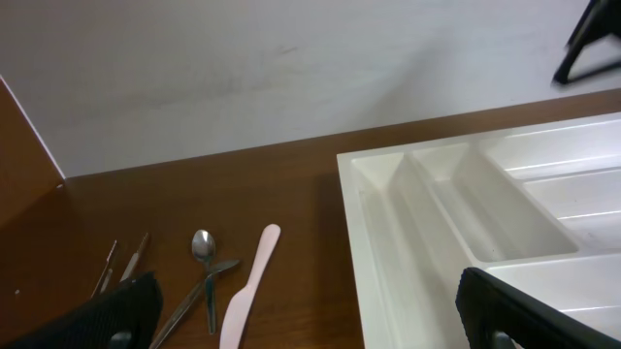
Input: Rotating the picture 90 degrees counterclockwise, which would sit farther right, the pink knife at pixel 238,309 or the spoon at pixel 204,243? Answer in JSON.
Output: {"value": "the pink knife"}
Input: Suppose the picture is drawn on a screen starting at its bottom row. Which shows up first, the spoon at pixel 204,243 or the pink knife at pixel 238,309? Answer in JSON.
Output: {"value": "the pink knife"}
